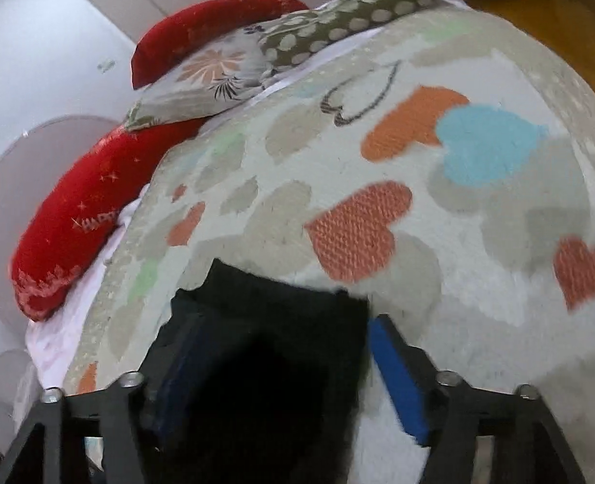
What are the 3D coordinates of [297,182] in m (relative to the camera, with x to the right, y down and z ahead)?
(0.000, -0.063, 0.313)

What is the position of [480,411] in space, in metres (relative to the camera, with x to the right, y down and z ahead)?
(0.051, 0.046, 0.060)

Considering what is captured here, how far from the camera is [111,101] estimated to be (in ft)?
5.301

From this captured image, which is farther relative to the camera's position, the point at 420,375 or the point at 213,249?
the point at 213,249

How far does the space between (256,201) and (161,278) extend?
0.600 feet

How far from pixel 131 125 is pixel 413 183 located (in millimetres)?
788

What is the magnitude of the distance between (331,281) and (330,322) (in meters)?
0.040

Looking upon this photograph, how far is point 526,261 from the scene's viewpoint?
0.135m

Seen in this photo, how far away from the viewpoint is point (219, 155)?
19.60 inches

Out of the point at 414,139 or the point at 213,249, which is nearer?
the point at 414,139

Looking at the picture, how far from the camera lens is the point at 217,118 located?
0.702m

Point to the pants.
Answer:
[263, 383]

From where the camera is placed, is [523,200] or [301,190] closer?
[523,200]

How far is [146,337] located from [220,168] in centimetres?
29.2

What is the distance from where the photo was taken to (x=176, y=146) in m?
0.709

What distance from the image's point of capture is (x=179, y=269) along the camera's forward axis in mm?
370

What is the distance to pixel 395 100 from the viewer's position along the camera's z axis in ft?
0.932

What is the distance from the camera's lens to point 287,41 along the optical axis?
0.528m
